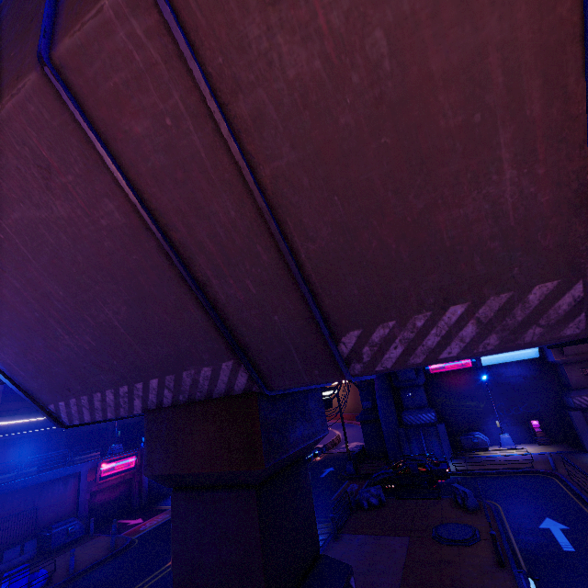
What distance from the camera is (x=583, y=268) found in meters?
2.92

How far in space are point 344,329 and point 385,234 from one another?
4.48ft

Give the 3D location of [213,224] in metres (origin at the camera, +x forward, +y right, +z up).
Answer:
(3.51, -0.96, 0.83)

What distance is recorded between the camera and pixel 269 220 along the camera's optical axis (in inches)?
129

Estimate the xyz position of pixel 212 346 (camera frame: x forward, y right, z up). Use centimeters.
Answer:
(459, -127, -82)

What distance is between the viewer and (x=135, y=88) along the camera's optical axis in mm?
2918

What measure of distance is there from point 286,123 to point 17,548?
28784 millimetres

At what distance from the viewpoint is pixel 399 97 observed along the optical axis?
253 cm

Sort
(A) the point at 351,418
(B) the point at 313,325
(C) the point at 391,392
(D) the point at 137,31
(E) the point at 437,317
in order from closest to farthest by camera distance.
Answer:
1. (D) the point at 137,31
2. (E) the point at 437,317
3. (B) the point at 313,325
4. (C) the point at 391,392
5. (A) the point at 351,418

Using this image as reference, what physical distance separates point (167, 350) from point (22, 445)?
1220 inches

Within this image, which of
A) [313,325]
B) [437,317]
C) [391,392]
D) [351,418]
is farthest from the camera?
[351,418]

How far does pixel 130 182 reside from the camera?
345 centimetres

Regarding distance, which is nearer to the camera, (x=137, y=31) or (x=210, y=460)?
(x=137, y=31)

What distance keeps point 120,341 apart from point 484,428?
32.4 meters

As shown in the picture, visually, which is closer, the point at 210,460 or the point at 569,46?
the point at 569,46

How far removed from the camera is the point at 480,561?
11.5m

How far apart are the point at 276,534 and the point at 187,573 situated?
173 centimetres

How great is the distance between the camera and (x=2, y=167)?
371 cm

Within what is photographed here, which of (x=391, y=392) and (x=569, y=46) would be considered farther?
(x=391, y=392)

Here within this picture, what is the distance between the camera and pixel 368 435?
30.1m

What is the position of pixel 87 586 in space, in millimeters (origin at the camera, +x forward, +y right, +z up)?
(14672, -10293, -14603)

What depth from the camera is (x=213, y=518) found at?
5.20 meters

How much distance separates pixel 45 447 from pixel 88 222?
32.7 m
